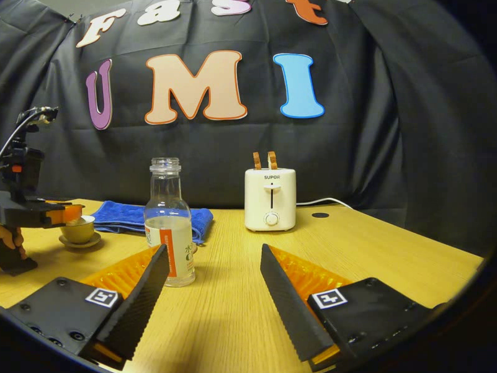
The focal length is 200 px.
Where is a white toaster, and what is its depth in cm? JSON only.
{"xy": [270, 183], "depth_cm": 44.5}
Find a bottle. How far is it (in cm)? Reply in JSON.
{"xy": [167, 214], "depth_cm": 22.8}
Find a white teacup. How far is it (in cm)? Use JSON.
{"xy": [77, 229], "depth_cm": 28.8}
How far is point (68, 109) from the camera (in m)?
0.746
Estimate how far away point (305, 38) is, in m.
0.642
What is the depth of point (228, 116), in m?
0.672
